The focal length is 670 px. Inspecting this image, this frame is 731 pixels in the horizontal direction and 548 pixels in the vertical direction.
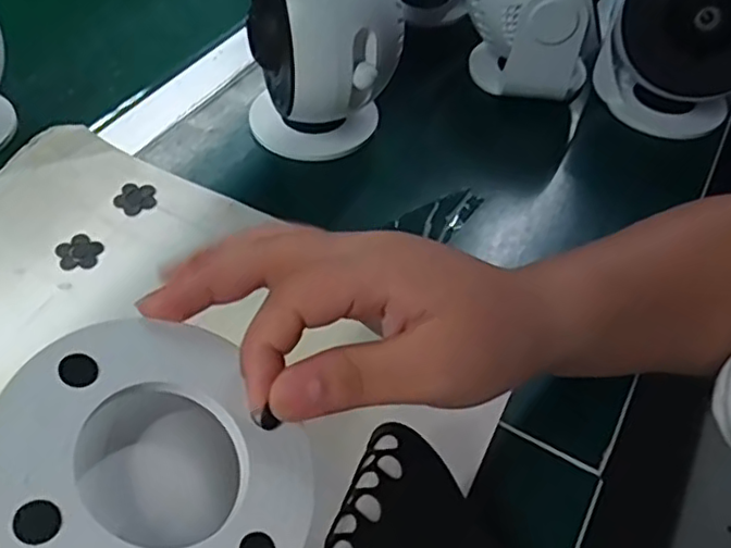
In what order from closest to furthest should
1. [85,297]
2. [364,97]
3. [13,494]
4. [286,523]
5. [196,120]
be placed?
[13,494], [286,523], [85,297], [364,97], [196,120]

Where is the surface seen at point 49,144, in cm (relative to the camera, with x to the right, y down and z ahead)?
(-20.9, -8.6, 44.5)

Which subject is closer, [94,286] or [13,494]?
[13,494]

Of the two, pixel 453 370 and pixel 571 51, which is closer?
pixel 453 370

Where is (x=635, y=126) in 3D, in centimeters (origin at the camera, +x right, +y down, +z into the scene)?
(20.4, -11.1, 50.8)

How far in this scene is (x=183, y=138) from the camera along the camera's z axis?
482 mm

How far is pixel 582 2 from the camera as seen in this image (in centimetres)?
44.3

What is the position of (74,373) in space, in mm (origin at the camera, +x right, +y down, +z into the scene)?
(-83, 28, 191)

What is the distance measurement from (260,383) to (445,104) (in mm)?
379

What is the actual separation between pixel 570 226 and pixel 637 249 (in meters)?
0.140

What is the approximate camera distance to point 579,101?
0.541 m

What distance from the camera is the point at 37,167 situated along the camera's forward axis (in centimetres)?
43.5

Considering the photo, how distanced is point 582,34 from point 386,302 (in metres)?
0.334

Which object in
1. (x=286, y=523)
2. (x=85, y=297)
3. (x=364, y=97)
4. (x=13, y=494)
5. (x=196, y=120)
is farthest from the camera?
(x=196, y=120)

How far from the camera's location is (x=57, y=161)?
44.0 centimetres

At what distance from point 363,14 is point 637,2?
18.7cm

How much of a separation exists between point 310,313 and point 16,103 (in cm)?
39.5

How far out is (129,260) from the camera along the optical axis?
40.1 centimetres

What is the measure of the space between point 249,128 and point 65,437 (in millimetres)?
338

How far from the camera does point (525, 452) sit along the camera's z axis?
1.101 ft

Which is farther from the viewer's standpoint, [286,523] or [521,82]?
[521,82]

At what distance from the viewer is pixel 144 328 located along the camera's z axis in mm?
211

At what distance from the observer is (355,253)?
218 millimetres
